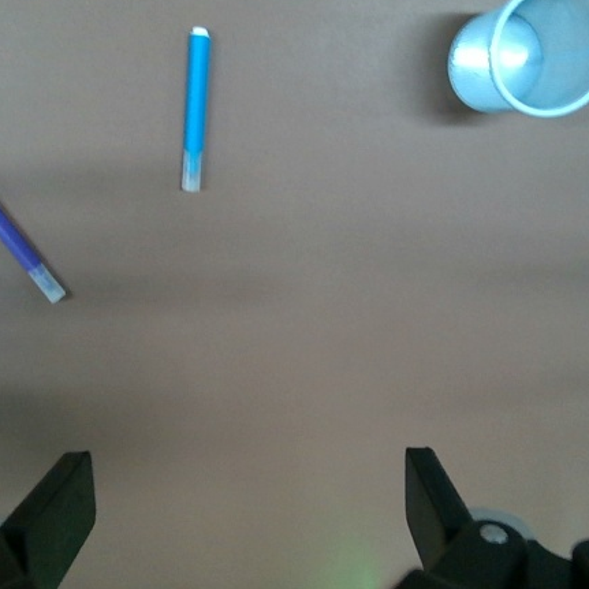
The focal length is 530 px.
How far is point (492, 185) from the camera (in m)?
0.481
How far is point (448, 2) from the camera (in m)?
0.433
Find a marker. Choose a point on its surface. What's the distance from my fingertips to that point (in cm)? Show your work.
Where the fingertips would meet: at (249, 458), depth ≈ 16.4 cm
Marker: at (194, 107), depth ≈ 43.6 cm
Forward = object depth - fingertip depth = 43.6 - 16.4 = 27.2 cm
Right of the fingertips ≈ -6.4 cm
Down from the fingertips ≈ -19.1 cm
Straight-line distance = √(forward² + right² + down²) = √(27.2² + (-6.4)² + (-19.1)²) = 33.8 cm
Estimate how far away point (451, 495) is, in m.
0.119
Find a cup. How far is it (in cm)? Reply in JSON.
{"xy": [535, 45], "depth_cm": 44.2}
